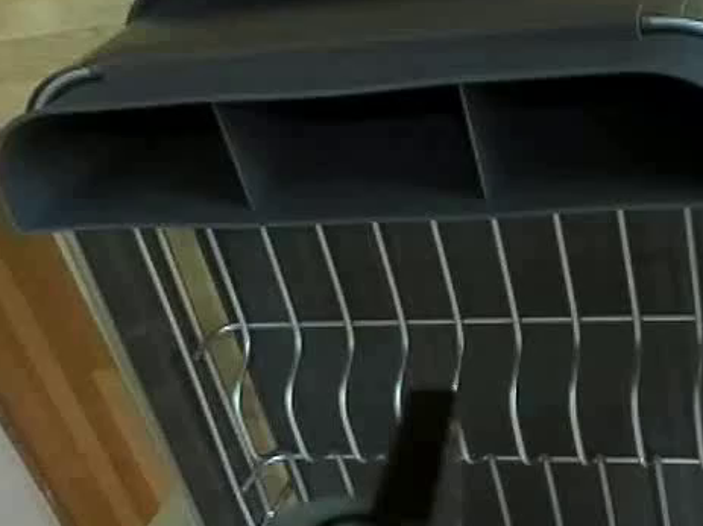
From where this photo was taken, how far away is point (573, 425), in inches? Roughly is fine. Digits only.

22

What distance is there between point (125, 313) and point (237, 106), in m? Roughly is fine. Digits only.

0.17

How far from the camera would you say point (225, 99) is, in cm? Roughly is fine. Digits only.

41

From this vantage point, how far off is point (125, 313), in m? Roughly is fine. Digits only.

0.57

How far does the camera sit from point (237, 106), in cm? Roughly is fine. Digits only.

44

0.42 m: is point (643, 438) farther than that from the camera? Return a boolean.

True

